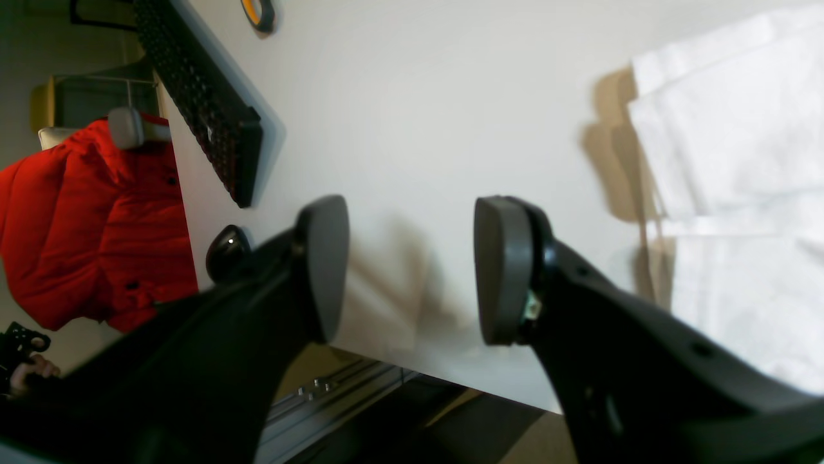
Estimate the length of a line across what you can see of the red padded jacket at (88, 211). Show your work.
True size ≈ 53.6 cm
Edges: (74, 132), (109, 325)
Size in the image = sqrt((109 - 74)^2 + (325 - 132)^2) = 196 px
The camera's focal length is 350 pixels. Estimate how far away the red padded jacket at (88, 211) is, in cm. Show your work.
Distance from the camera = focal length * true size / size in the image = 350 * 53.6 / 196 = 95.7 cm
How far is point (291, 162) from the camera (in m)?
0.377
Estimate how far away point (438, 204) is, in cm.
25.9
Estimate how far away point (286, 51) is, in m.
0.355
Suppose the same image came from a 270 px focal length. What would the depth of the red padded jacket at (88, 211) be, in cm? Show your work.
Distance from the camera = focal length * true size / size in the image = 270 * 53.6 / 196 = 73.8 cm
